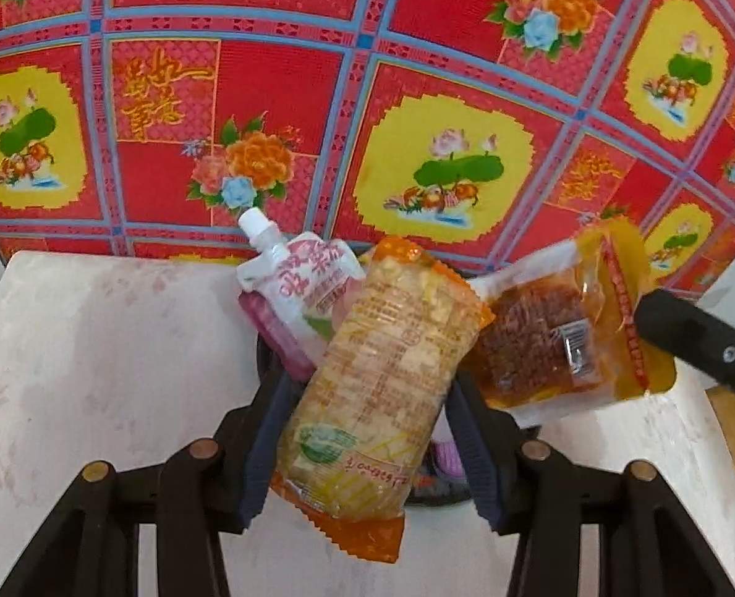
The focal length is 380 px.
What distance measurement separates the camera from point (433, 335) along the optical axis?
12.0 centimetres

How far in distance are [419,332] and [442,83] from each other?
0.476ft

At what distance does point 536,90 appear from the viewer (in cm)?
18.5

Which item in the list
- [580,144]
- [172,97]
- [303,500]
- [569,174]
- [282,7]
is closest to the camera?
[303,500]

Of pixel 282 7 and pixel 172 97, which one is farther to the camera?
pixel 172 97

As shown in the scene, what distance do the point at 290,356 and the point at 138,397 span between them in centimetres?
8.7

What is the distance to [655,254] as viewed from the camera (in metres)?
0.32

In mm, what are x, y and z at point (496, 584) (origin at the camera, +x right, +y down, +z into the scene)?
(68, 153, 149)

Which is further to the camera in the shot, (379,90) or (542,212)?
(542,212)

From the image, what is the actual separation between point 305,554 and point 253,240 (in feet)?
0.53

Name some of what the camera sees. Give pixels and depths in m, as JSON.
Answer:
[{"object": "cracker pack", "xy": [376, 382], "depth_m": 0.109}, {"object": "jerky packet", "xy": [561, 339], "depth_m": 0.129}]

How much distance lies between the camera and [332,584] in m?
0.14

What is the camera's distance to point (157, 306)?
0.675 ft

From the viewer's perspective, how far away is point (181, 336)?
0.655 feet

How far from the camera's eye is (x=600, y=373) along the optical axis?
0.383 ft

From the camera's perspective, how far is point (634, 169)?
23.4 centimetres

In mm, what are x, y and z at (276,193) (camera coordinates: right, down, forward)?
(-58, -66, 228)

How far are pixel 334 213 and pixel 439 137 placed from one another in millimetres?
85
